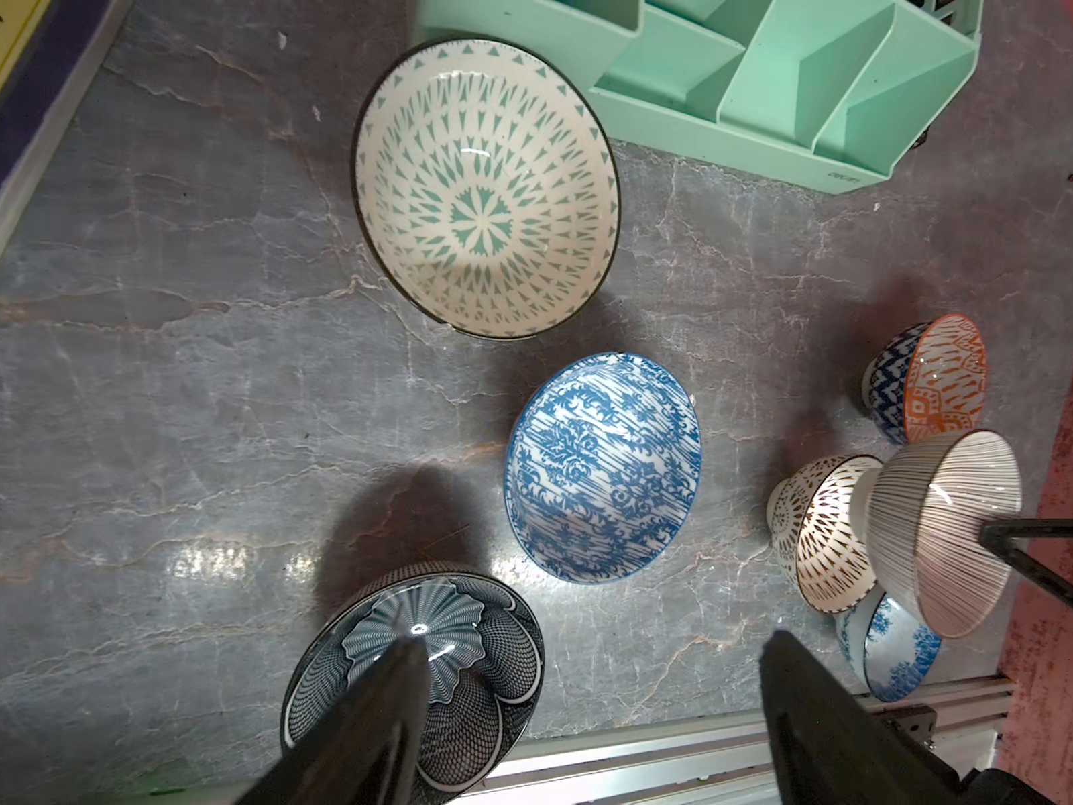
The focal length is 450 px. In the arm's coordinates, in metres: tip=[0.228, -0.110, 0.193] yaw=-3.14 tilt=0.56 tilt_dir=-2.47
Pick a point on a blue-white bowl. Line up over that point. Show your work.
Blue-white bowl: at (604, 448)
Where the gripper would land: (450, 455)
Offset right in the picture ≈ 0.093 m
Offset up in the picture ≈ -0.003 m
Picture right, in the arm's axes = (cos(yaw), sin(yaw)) = (cos(-3.14), sin(-3.14)) = (-1.000, -0.002)
Picture up, in the arm's axes = (-sin(yaw), cos(yaw)) = (0.002, -1.000)
Move = offset right · picture right + offset up · picture up = 0.093 · (-1.000, -0.002) + (-0.003) · (0.002, -1.000) = (-0.093, 0.003) m
New position = tip + move = (0.228, -0.110) + (-0.093, 0.003) = (0.135, -0.107) m
Distance to move = √((-0.093)² + 0.003²) = 0.093 m
Lined up before moving (within 0.02 m)? 0.093 ≥ 0.02, so no
